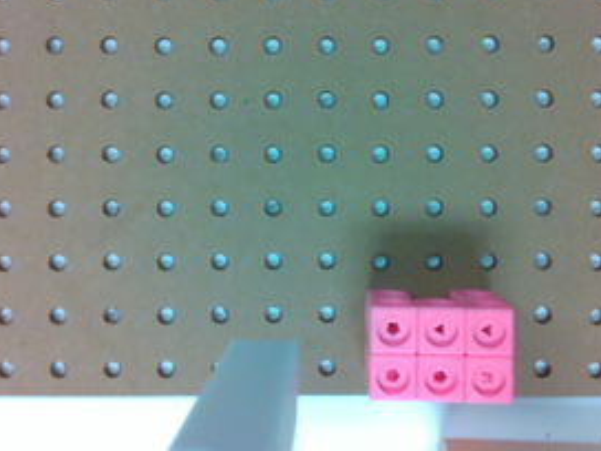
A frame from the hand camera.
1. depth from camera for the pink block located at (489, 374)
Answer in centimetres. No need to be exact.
approx. 27 cm
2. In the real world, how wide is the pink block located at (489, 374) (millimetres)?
approx. 18 mm
